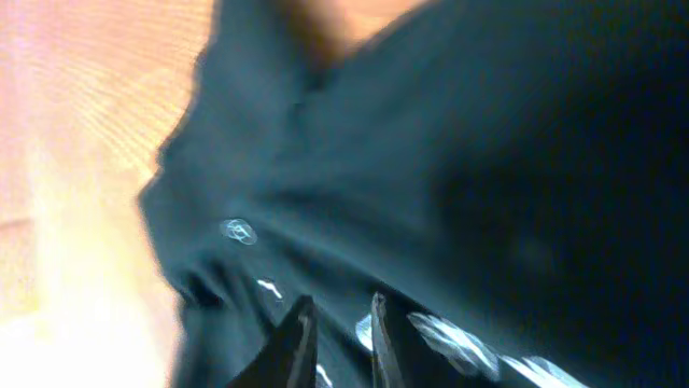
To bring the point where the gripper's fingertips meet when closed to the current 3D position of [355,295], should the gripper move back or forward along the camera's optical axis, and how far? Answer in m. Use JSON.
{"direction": "forward", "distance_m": 0.050}

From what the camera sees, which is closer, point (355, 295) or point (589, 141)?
point (589, 141)

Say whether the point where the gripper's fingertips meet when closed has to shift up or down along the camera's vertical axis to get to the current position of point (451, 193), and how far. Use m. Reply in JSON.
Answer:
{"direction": "up", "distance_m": 0.035}

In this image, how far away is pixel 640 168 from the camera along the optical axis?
0.083 m

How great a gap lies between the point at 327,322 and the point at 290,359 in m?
0.094

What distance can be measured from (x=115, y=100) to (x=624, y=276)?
360 millimetres

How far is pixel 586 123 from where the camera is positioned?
0.290 ft

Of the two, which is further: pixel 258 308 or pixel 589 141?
pixel 258 308

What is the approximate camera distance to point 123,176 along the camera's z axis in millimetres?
318

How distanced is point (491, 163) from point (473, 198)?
1.2 centimetres

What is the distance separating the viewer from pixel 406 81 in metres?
0.117

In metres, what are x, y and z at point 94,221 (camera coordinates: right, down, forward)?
(-0.288, 0.034, 0.404)

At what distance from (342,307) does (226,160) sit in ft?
0.326

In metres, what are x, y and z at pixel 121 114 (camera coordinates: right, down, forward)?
(-0.190, -0.067, 0.299)

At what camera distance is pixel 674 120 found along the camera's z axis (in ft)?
0.257

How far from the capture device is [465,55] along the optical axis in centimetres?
10.4

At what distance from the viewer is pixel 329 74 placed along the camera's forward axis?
138mm

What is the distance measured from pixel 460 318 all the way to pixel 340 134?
7.8 cm

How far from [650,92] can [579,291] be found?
0.052 metres

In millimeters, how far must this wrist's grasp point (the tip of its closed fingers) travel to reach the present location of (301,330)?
25

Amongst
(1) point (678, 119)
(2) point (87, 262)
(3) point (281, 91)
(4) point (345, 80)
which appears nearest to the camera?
(1) point (678, 119)

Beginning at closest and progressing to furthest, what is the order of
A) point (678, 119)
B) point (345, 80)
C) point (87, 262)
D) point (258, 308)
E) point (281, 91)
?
point (678, 119), point (345, 80), point (281, 91), point (258, 308), point (87, 262)

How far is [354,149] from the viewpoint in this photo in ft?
0.439

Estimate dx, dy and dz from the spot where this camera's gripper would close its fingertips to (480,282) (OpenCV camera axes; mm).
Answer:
(44, -7, 14)

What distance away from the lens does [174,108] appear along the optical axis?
0.764ft

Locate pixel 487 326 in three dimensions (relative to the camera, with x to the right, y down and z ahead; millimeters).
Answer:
(46, 42, 109)
